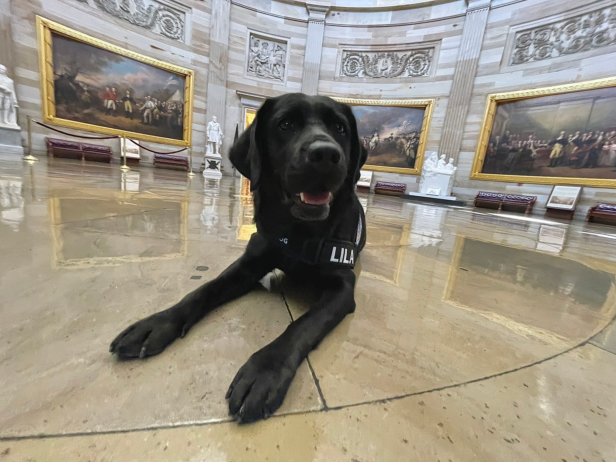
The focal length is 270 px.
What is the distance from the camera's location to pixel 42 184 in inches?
139

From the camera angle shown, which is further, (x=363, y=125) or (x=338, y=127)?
(x=363, y=125)

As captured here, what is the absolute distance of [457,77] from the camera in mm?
12084

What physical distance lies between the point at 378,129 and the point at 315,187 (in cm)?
1397

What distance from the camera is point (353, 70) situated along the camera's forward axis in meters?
14.0

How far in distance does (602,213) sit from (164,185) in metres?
13.0

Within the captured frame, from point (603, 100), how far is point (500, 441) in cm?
1395

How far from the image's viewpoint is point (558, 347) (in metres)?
1.03

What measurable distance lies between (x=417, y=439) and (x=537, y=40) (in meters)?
15.6

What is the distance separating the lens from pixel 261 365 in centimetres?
73

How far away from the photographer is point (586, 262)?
101 inches

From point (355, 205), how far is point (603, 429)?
1201 mm

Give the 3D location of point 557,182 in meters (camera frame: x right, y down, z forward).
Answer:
(9.31, -1.82, 10.08)

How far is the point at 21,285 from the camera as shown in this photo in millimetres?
1041

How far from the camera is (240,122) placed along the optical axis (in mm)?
13747

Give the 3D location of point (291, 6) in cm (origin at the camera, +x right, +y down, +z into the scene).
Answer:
(-84, -1135, 1369)

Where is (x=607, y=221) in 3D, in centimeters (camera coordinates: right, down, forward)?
(985, -31, 890)

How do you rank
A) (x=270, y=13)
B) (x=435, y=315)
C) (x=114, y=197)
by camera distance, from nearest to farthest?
(x=435, y=315), (x=114, y=197), (x=270, y=13)

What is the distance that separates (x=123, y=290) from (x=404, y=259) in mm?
1790

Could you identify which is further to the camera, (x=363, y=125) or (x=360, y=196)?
(x=363, y=125)

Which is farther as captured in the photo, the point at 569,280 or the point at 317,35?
the point at 317,35

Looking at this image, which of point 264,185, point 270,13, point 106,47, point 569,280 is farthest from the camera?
point 270,13

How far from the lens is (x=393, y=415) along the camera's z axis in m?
0.66
